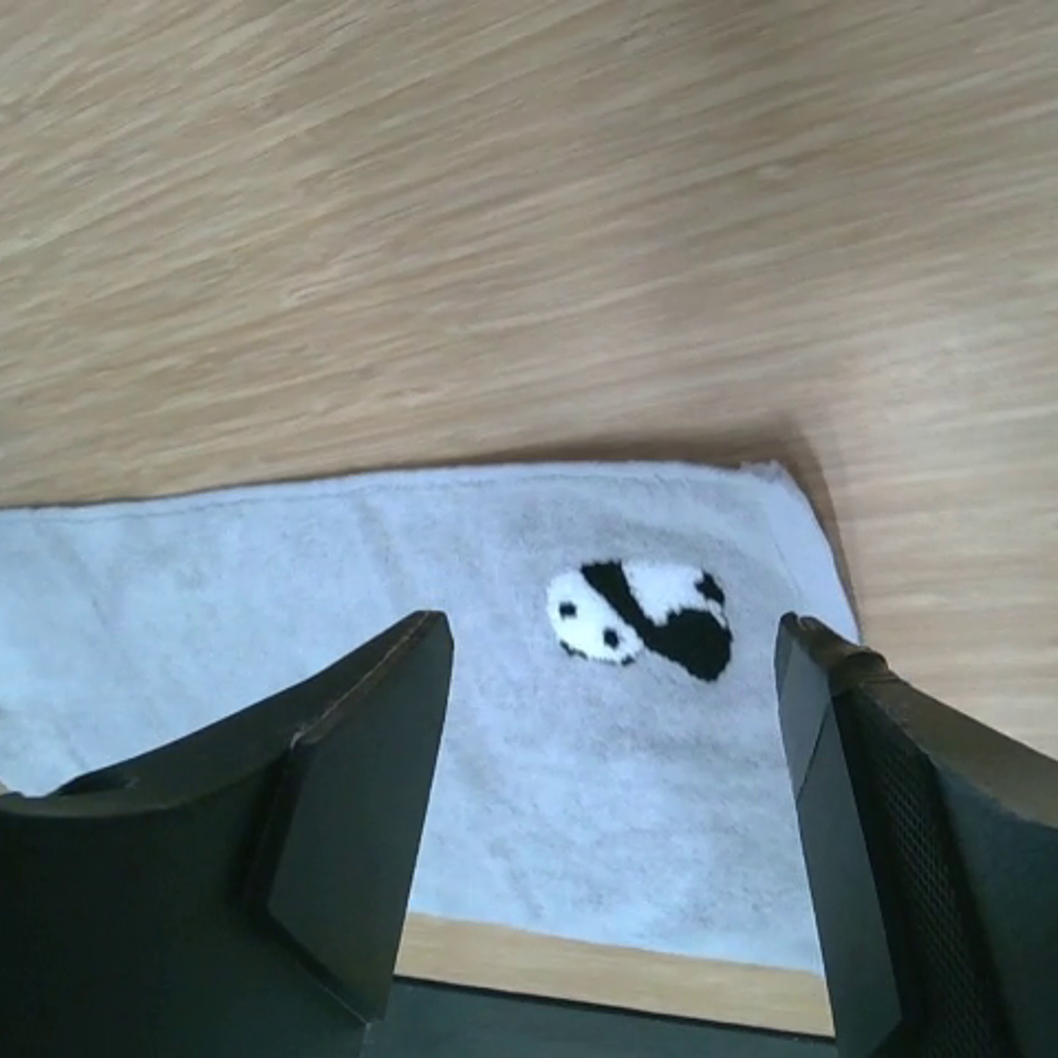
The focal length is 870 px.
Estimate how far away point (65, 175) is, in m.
0.28
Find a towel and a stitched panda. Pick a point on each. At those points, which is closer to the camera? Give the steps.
Towel: pixel (613, 799), depth ≈ 35.1 cm
Stitched panda: pixel (613, 611), depth ≈ 29.6 cm
Comparison: 29.6 < 35.1
Closer to the camera: stitched panda
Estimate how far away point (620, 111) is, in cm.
21.2
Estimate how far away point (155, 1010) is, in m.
0.06
